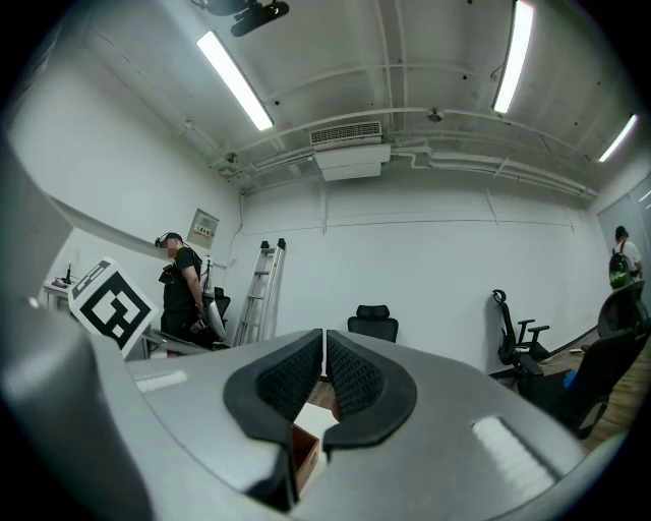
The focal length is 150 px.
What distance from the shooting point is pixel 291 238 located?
8401 millimetres

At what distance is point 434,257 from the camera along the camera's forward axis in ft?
19.226

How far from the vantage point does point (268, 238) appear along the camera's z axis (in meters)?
8.896

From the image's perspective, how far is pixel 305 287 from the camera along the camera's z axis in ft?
23.872

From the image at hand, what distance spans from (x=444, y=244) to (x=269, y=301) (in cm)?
844.2

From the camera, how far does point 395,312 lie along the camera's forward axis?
5.725 meters

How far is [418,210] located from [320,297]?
6.351 metres

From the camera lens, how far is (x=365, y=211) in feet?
24.780

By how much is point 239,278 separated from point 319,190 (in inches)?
278.51

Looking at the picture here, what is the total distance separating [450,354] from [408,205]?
6.957 metres

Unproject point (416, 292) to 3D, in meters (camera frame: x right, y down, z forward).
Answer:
(3.858, 1.494, 5.694)

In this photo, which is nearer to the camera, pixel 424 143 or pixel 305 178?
pixel 424 143

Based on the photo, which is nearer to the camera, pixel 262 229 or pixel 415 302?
pixel 415 302

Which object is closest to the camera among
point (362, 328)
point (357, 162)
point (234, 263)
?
point (362, 328)

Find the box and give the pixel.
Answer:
[303, 449]

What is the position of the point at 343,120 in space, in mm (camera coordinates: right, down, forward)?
(1010, -6649, 6091)

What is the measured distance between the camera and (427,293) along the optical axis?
5.533 meters

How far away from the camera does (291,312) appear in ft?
23.326
